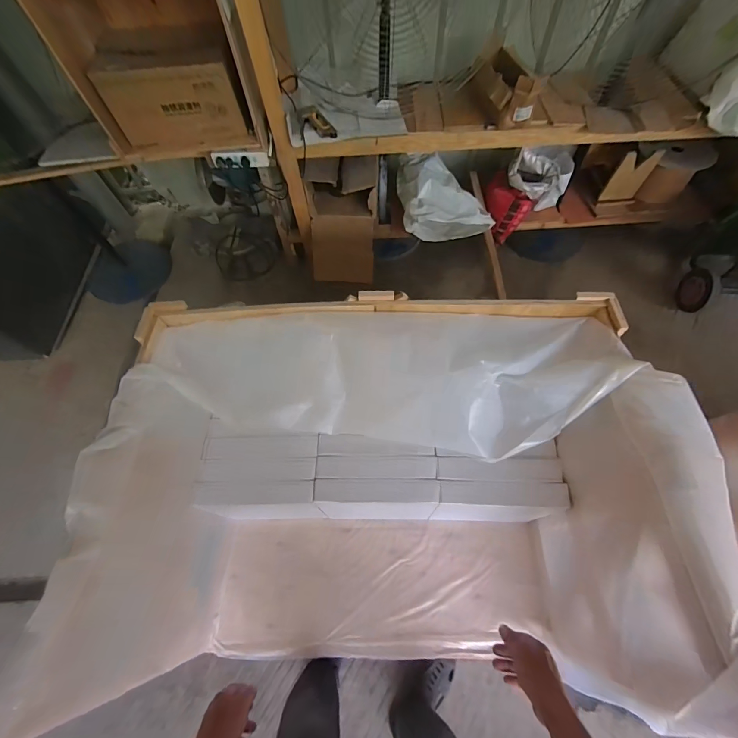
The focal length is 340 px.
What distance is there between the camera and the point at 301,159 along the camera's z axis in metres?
1.288

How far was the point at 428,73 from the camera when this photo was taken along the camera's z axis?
143.4 centimetres

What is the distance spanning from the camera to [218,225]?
1866 mm

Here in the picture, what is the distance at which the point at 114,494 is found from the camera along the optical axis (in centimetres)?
61.6

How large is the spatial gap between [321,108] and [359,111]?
0.144 meters

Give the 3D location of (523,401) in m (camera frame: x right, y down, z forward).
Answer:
(0.318, 0.068, 0.708)

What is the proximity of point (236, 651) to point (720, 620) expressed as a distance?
1154 millimetres

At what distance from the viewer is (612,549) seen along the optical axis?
701 mm

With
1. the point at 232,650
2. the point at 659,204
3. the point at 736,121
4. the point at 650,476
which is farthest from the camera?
the point at 659,204

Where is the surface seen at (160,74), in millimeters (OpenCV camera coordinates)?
(-655, -922, 1080)

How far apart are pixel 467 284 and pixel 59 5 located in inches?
68.02

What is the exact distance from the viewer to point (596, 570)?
758mm

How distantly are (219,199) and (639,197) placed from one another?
205.0 centimetres

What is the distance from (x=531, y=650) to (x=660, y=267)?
2066mm

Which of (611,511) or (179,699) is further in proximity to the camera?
(179,699)

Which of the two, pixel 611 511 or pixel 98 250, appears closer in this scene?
pixel 611 511

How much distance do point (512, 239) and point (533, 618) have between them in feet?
5.472

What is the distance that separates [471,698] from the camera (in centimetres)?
104.1

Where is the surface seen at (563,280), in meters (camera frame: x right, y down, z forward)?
(1.076, -0.488, 1.909)

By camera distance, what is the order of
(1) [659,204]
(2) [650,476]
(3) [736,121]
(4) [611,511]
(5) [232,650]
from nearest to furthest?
(2) [650,476] → (4) [611,511] → (5) [232,650] → (3) [736,121] → (1) [659,204]

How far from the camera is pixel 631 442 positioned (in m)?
0.627

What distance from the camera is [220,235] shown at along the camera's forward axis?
185.8cm
